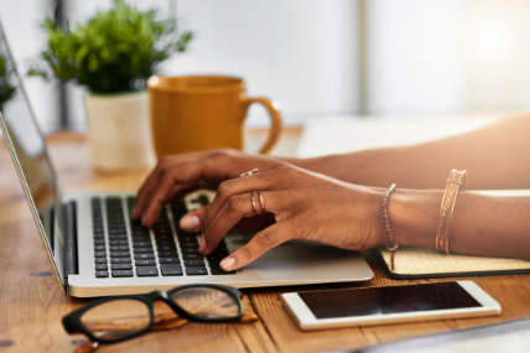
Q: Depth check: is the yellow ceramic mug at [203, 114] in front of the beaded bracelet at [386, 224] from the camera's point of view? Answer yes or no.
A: No
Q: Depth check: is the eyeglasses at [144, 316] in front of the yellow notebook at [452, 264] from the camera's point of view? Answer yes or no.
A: Yes
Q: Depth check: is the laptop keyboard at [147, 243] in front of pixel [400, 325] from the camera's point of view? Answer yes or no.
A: No
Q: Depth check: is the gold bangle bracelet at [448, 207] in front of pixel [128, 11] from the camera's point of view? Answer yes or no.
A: Yes
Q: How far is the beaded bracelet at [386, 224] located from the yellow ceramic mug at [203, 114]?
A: They're about 313 mm apart.
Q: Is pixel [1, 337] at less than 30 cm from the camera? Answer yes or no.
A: No
